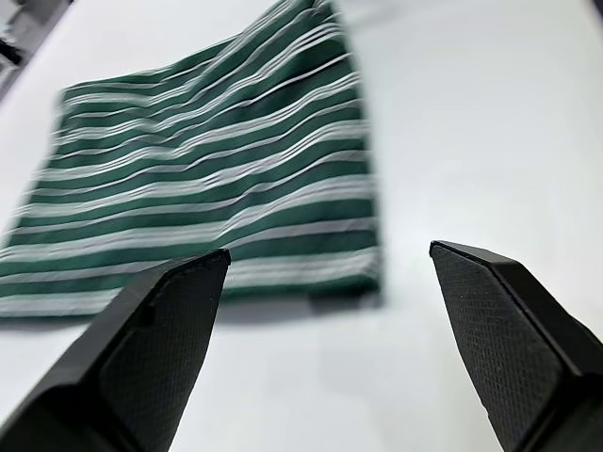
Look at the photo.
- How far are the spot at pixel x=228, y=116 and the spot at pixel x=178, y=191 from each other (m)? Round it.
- About 0.07 m.
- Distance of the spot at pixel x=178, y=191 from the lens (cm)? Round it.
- About 21 cm.
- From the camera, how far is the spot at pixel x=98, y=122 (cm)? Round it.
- About 29 cm.
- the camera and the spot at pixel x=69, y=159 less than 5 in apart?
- No.
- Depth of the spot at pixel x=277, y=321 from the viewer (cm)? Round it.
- About 15 cm.
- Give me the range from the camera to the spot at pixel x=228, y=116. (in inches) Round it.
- About 9 in.
